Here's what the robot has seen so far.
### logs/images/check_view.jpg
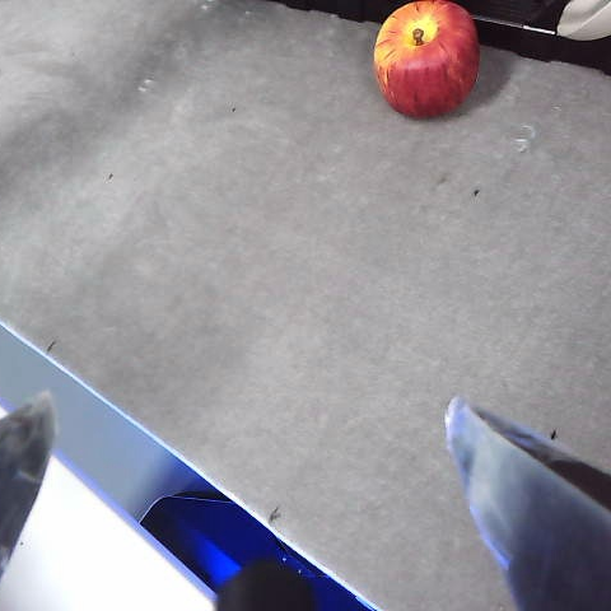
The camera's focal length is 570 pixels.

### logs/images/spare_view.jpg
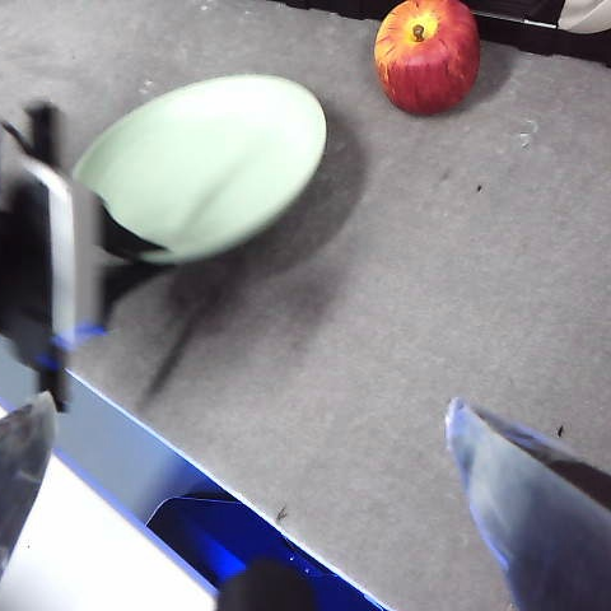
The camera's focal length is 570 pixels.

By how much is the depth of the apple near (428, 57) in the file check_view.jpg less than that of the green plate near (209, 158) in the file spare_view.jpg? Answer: 92 mm
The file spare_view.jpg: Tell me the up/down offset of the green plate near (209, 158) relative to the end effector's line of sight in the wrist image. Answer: 15 mm up
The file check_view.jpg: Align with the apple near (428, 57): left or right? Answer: right
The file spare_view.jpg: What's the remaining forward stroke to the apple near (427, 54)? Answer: roughly 284 mm
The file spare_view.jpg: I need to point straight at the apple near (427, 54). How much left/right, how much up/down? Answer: 110 mm right, 88 mm up
